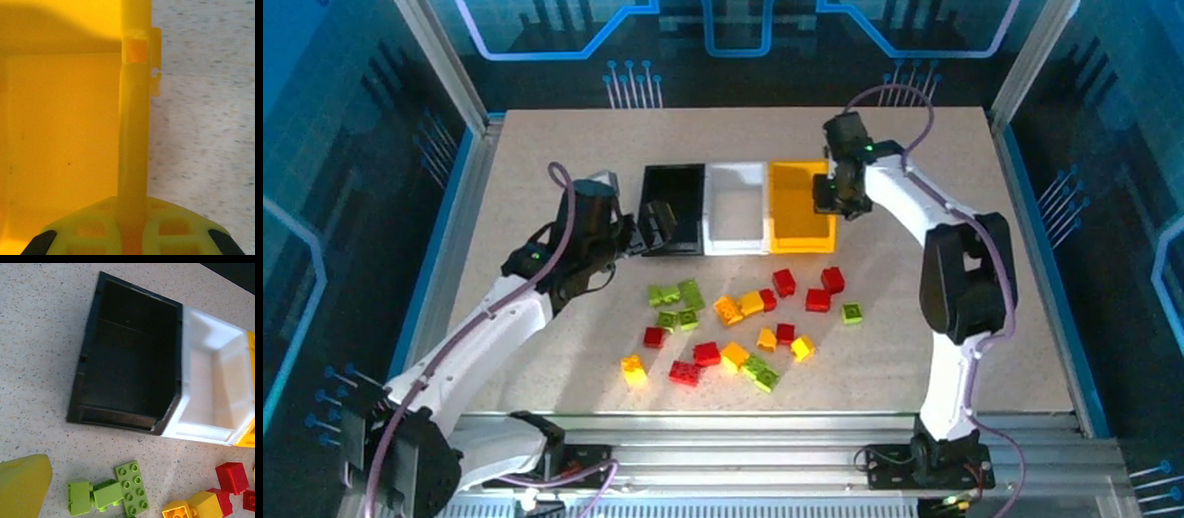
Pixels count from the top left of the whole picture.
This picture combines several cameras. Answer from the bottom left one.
TCP lateral offset to the black bin @ (128, 369) ... 37mm left.
remaining TCP advance to the black bin @ (128, 369) ... 227mm.
